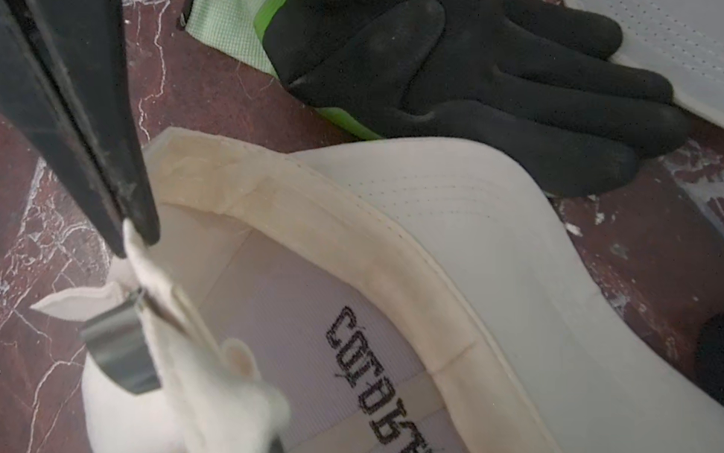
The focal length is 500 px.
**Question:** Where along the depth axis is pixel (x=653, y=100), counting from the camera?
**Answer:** 10.2 inches

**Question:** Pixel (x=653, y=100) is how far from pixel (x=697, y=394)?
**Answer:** 4.6 inches

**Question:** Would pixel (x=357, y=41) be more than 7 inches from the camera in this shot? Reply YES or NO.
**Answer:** YES

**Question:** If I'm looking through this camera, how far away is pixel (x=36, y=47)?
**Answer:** 3.2 inches

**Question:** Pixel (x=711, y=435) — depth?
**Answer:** 8.3 inches

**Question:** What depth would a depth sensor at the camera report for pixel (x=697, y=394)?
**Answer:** 8.6 inches

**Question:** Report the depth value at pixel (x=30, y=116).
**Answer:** 3.3 inches

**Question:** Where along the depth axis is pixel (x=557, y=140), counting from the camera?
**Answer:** 10.0 inches

